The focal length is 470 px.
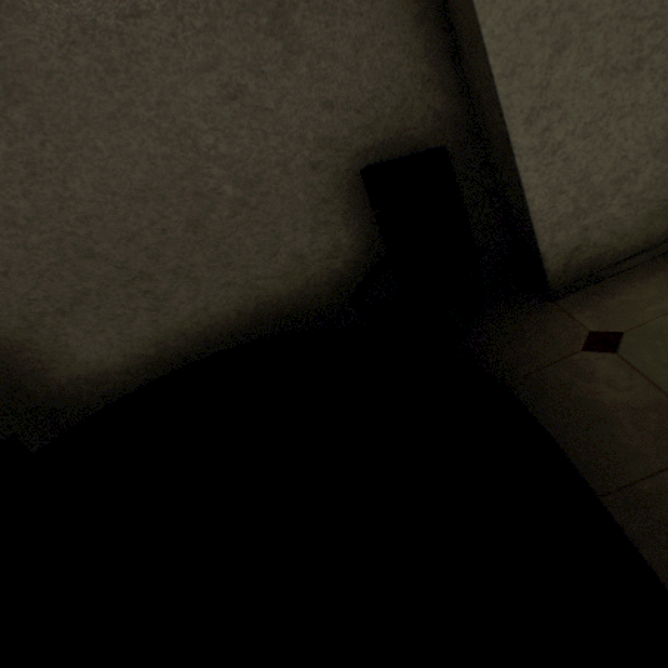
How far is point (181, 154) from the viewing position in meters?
2.57

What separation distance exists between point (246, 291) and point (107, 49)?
1.43 metres

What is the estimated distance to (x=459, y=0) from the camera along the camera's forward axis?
6.85 ft

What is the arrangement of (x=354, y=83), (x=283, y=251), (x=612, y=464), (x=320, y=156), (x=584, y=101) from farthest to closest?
(x=283, y=251) > (x=320, y=156) > (x=354, y=83) > (x=584, y=101) > (x=612, y=464)

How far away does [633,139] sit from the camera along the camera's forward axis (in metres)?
2.31

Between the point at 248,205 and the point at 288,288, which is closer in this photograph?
the point at 248,205

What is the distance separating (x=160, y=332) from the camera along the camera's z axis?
3.06m

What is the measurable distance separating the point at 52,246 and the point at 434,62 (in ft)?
7.73

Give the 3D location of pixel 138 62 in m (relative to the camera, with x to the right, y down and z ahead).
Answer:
(-0.97, -1.37, 2.35)

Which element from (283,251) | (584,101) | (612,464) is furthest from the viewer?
(283,251)

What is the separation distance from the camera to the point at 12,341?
3.01m

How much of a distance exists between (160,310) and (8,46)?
150cm

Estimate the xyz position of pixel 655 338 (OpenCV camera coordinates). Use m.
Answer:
(1.52, 0.01, 2.15)

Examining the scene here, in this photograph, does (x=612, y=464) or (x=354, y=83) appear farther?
(x=354, y=83)

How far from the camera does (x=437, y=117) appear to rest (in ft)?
8.41

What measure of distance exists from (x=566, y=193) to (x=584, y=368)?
3.10 ft

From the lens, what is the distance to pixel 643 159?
237 cm

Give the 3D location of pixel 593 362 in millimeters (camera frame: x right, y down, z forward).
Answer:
(1245, 126, 2210)

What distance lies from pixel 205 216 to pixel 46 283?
1.00m

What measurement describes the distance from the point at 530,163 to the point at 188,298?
6.92 ft

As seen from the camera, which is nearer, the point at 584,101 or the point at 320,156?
the point at 584,101

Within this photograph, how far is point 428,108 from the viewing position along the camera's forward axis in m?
2.54

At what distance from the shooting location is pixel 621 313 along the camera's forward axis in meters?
2.39
